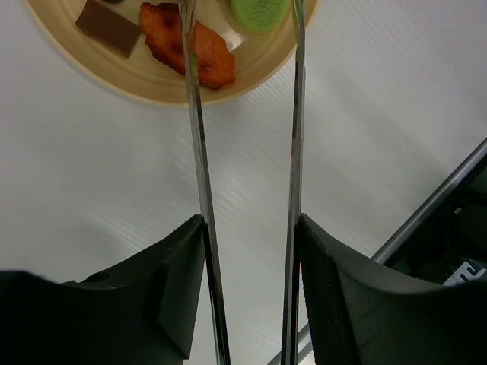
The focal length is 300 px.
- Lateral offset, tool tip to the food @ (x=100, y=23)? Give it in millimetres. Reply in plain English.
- Relative to the jaws, the side-to-side position of the food @ (x=100, y=23) is 99 mm to the left.
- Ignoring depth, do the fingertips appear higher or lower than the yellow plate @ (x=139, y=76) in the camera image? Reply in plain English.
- The fingertips are lower in the camera image.
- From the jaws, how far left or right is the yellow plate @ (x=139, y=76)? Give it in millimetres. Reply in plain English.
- Laterally, the yellow plate lies away from the gripper tips by 80 mm to the left.
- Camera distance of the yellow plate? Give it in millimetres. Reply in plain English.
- The distance between the lens and the yellow plate is 215 mm.
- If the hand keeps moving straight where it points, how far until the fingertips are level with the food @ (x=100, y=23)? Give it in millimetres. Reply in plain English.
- Along where the gripper points, the separation between its tips and the food @ (x=100, y=23) is 122 mm.
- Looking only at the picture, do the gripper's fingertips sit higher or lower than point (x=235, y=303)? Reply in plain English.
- The gripper's fingertips are higher in the picture.
